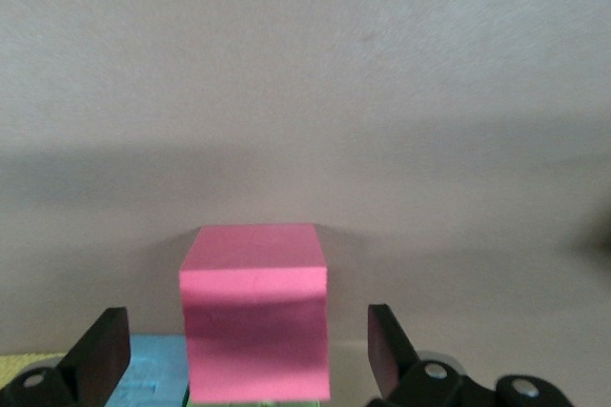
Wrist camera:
(1) Looking at this photo, what's the depth of the pink foam cube @ (x=255, y=309)?
Options: 6 inches | 14 inches
Solution: 6 inches
